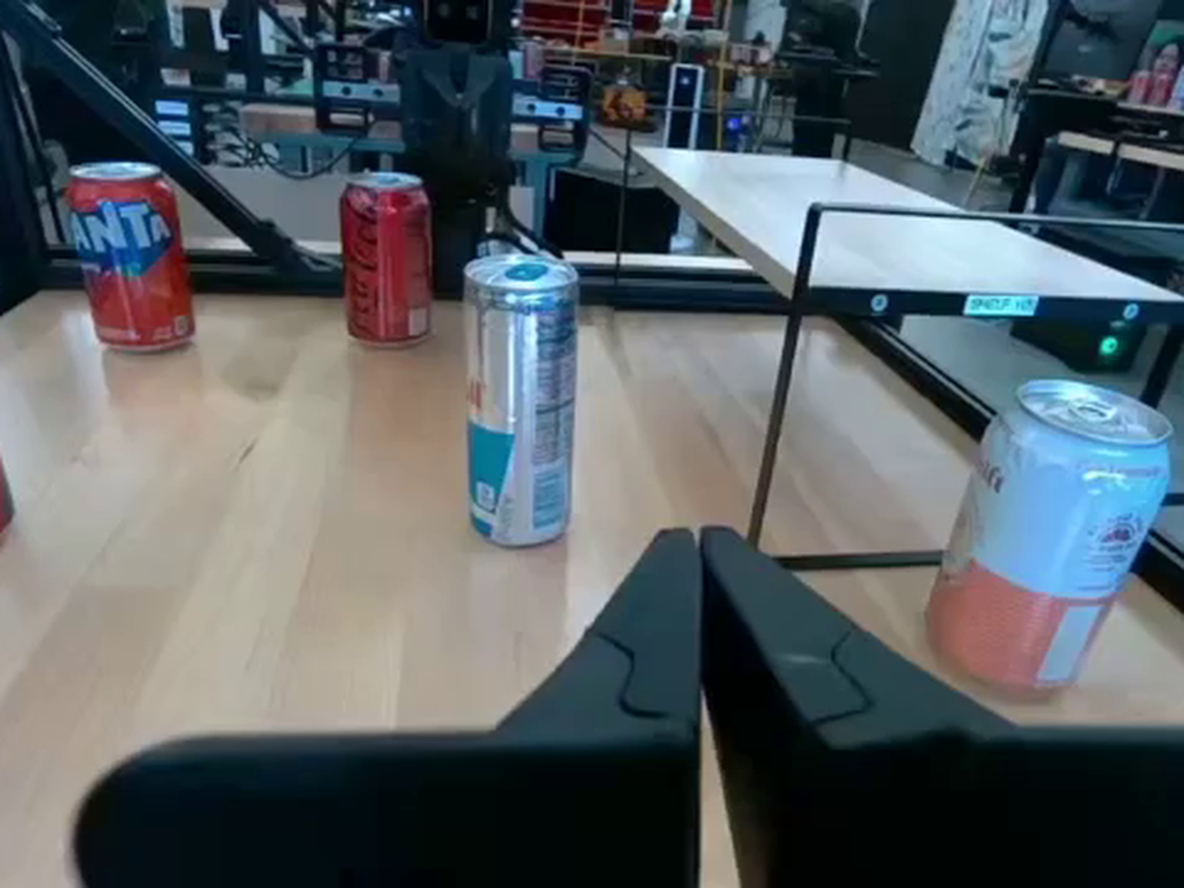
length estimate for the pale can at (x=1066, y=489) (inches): 5.0
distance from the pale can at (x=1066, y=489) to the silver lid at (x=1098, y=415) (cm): 3.3
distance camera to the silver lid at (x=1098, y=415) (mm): 298
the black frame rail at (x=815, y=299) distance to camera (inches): 13.4
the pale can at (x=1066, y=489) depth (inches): 11.4
